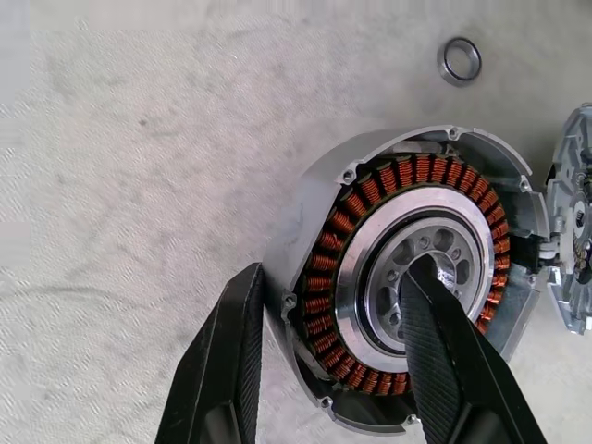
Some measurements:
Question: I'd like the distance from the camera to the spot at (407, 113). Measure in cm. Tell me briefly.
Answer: Somewhere near 15.1 cm.

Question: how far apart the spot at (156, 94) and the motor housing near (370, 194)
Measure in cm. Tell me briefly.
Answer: I get 8.2 cm.

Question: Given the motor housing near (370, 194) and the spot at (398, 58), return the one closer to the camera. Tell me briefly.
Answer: Closer: the motor housing near (370, 194)

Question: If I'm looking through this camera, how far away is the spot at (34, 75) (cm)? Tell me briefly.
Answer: The spot at (34, 75) sits about 10.7 cm away.

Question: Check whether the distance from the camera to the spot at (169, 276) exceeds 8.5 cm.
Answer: Yes.

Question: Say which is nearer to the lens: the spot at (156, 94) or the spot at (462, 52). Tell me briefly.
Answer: It looks like the spot at (156, 94) is nearer.

